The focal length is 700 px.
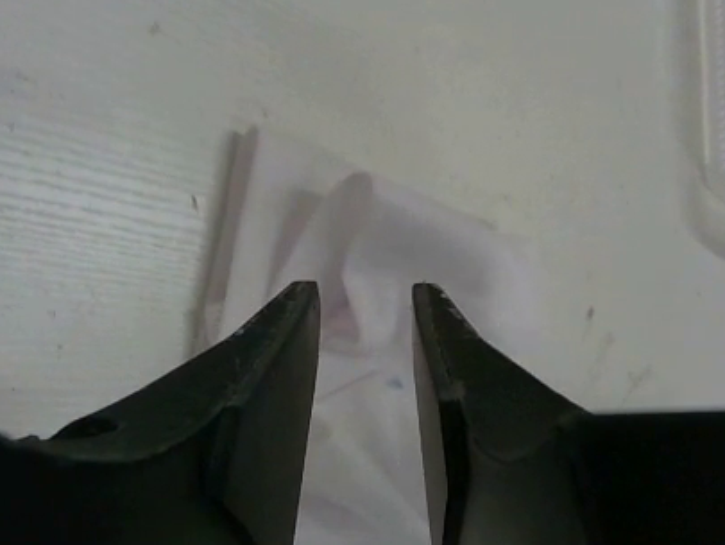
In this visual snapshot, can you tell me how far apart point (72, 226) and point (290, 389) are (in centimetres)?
14.4

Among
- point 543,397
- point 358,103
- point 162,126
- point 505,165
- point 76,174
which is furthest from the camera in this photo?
point 505,165

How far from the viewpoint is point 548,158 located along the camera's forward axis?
0.439 metres

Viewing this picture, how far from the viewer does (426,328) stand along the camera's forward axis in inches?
4.47

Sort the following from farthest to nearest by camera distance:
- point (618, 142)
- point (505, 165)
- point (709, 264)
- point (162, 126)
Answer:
point (709, 264) → point (618, 142) → point (505, 165) → point (162, 126)

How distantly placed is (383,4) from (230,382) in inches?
11.32

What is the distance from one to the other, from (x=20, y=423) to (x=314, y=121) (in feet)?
0.535

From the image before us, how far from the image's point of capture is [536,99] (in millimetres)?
433

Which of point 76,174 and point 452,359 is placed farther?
point 76,174

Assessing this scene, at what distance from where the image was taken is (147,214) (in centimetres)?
24.7

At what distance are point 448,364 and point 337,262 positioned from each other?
194 millimetres

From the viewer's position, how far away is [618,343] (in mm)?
494

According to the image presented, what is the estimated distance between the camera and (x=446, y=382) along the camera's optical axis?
90 millimetres

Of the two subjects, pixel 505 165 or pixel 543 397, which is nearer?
pixel 543 397

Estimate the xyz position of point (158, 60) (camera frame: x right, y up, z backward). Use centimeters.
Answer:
(-7.4, 7.7, -25.1)

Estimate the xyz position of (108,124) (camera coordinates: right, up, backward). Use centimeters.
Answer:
(-8.7, 5.1, -23.8)

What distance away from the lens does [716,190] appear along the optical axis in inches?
25.18

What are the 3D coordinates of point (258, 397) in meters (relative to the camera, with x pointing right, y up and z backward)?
(-0.013, -0.015, -0.089)

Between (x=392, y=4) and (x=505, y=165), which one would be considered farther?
(x=505, y=165)

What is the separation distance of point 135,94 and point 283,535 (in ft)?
0.598

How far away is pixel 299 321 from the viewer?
12.5 centimetres

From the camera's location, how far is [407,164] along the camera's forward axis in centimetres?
34.4
